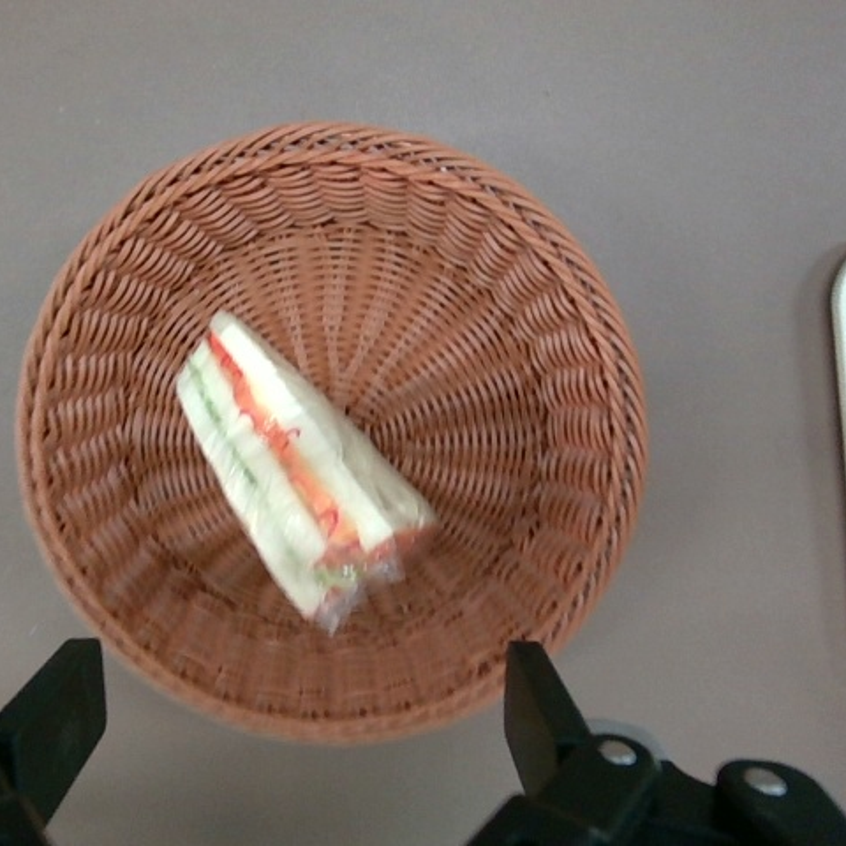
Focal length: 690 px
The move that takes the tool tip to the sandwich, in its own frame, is 0.5 inches to the left, 0.8 inches up and 4.5 inches forward.
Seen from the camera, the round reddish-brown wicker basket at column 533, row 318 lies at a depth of 13.1 inches.
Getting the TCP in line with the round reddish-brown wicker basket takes 3.8 inches to the right and 3.1 inches up.
